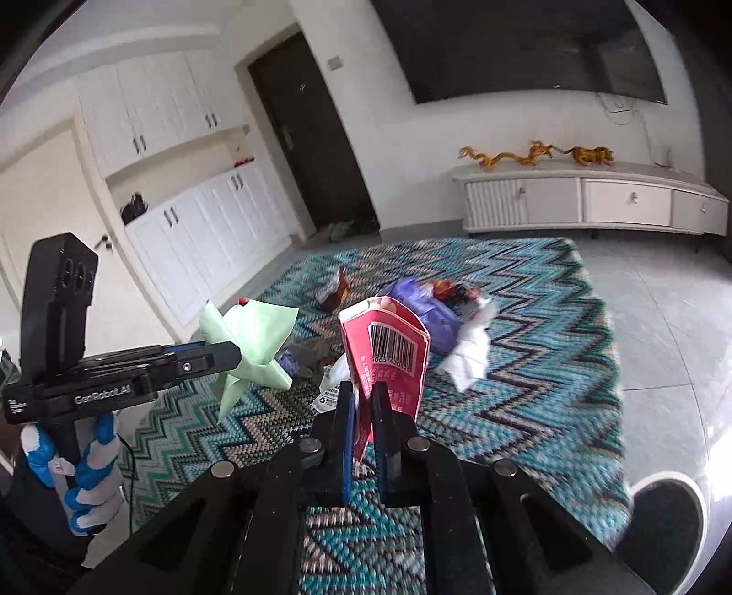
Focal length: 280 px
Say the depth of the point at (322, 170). I'd estimate 228 cm.
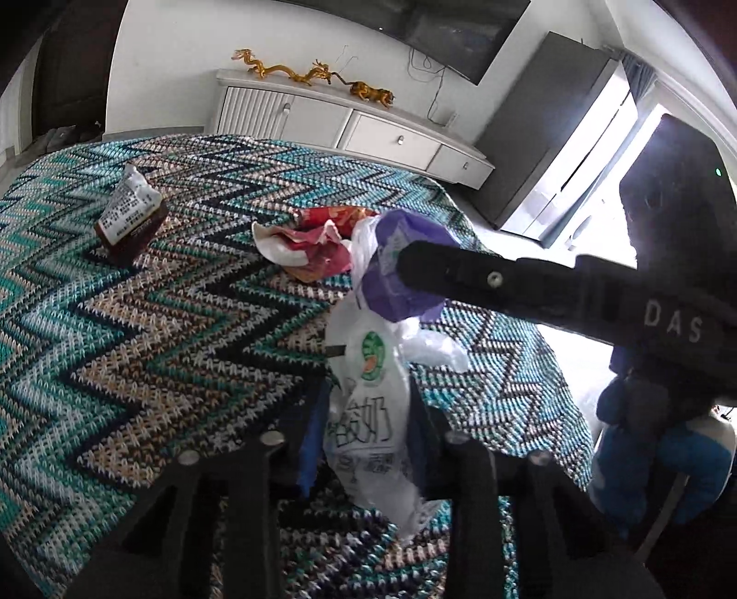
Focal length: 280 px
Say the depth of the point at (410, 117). I'd estimate 132 cm.
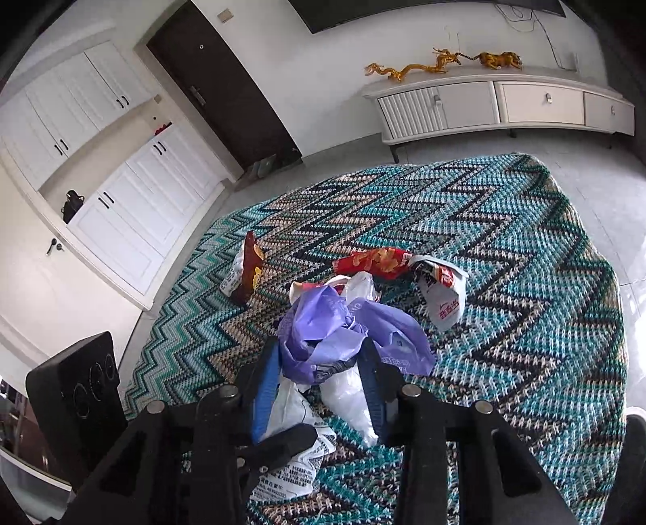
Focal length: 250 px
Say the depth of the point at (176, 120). I'd estimate 172 cm.
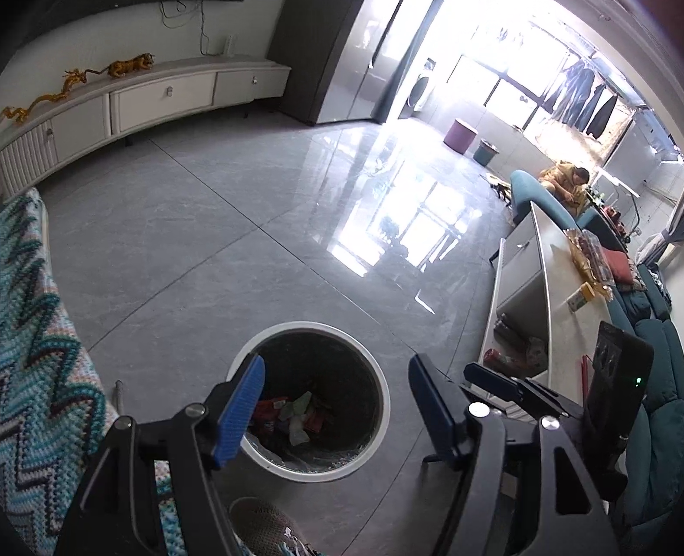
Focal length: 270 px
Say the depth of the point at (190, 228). I'd estimate 78 cm.
